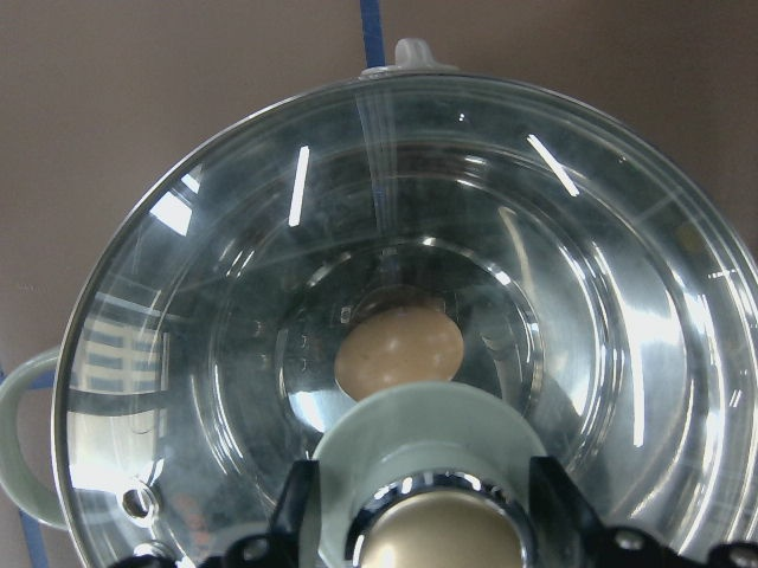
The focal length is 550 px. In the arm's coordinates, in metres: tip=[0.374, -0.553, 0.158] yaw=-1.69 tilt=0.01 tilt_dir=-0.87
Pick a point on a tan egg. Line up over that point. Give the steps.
Tan egg: at (411, 343)
Spot straight below the gripper: (423, 485)
Offset right in the image: about 0.001 m
Offset up in the image: about 0.024 m
Image right, in the arm's axes = (cos(yaw), sin(yaw)) = (cos(-1.69), sin(-1.69)) = (-0.119, -0.993)
Image up, in the arm's axes = (-sin(yaw), cos(yaw)) = (0.993, -0.119)
Move = offset right * image right + offset up * image up = 0.001 * (-0.119, -0.993) + 0.024 * (0.993, -0.119) = (0.024, -0.004) m
New position = tip + move = (0.374, -0.553) + (0.024, -0.004) = (0.398, -0.557) m
Distance to move = sqrt(0.024^2 + (-0.004)^2) = 0.024 m
Lined up already (within 0.02 m)? 0.024 >= 0.02, so no
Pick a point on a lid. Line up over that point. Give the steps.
Lid: at (490, 201)
Spot straight below the gripper: (423, 485)
Offset right in the image: about 0.037 m
Offset up in the image: about 0.087 m
Image right, in the arm's axes = (cos(yaw), sin(yaw)) = (cos(-1.69), sin(-1.69)) = (-0.119, -0.993)
Image up, in the arm's axes = (-sin(yaw), cos(yaw)) = (0.993, -0.119)
Move = offset right * image right + offset up * image up = 0.037 * (-0.119, -0.993) + 0.087 * (0.993, -0.119) = (0.082, -0.047) m
New position = tip + move = (0.374, -0.553) + (0.082, -0.047) = (0.456, -0.600) m
Distance to move = sqrt(0.082^2 + (-0.047)^2) = 0.095 m
Lined up already (within 0.02 m)? 0.095 >= 0.02, so no
